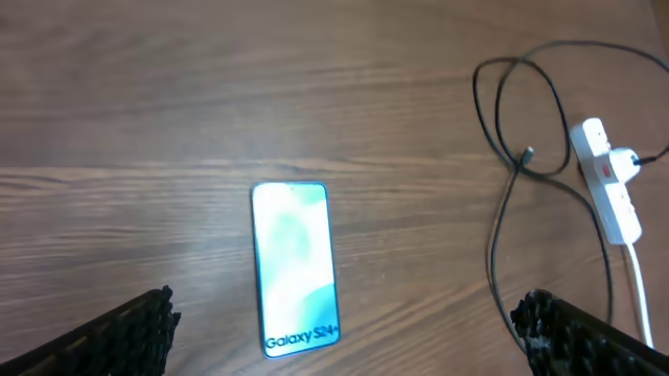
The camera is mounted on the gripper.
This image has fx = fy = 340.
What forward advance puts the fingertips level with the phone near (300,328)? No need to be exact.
About 156mm.

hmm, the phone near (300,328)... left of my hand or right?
Left.

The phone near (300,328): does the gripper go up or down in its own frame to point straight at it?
Down.

